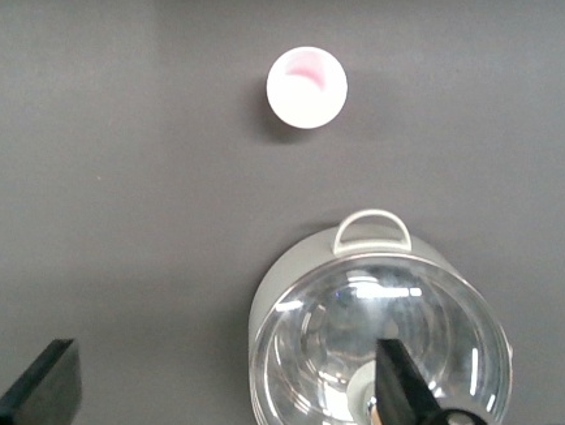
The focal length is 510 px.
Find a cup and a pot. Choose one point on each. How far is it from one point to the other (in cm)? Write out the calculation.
Cup: at (305, 86), depth ≈ 55.3 cm
Pot: at (333, 321), depth ≈ 58.8 cm
Offset in the image plane ≈ 27.0 cm
Depth offset = 58.8 - 55.3 = 3.5 cm
Total distance = sqrt(offset in the image plane^2 + depth offset^2) = sqrt(27.0^2 + 3.5^2) = 27.2 cm
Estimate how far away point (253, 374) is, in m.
0.48
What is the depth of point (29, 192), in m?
0.58
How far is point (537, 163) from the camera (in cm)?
57.3
